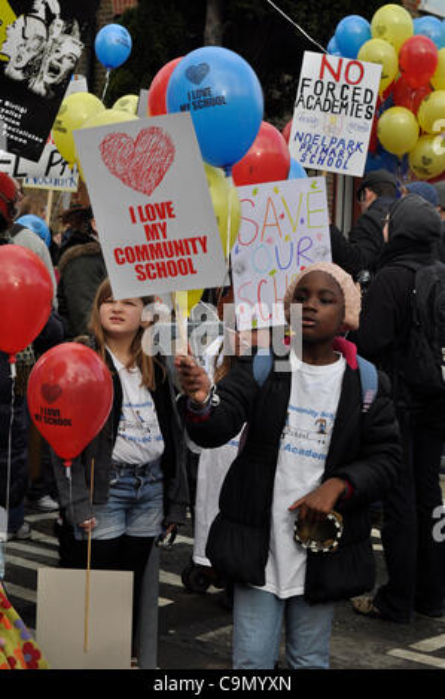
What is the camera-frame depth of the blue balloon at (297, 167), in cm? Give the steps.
Edges: (292, 158), (292, 179)
Real size across the view ≈ 11.3 cm
Size in pixels = 179 - 158 = 21 px
Focal length ≈ 1020 px
Distance from the camera = focal length * real size / size in pixels = 1020 * 11.3 / 21 = 548.9 cm
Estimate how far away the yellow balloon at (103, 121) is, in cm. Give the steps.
Edges: (136, 115), (83, 181)
Real size across the view ≈ 37.7 cm
Size in pixels = sqrt((136 - 83)^2 + (181 - 115)^2) = 85 px
Distance from the camera = focal length * real size / size in pixels = 1020 * 37.7 / 85 = 452.4 cm
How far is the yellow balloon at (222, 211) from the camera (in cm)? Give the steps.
Edges: (205, 163), (226, 259)
Real size across the view ≈ 35.3 cm
Size in pixels = sqrt((226 - 205)^2 + (259 - 163)^2) = 98 px
Distance from the camera = focal length * real size / size in pixels = 1020 * 35.3 / 98 = 367.4 cm
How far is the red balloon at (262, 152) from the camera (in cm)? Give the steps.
Edges: (263, 121), (263, 183)
Real size across the view ≈ 29.1 cm
Size in pixels = 183 - 121 = 62 px
Distance from the camera = focal length * real size / size in pixels = 1020 * 29.1 / 62 = 478.7 cm
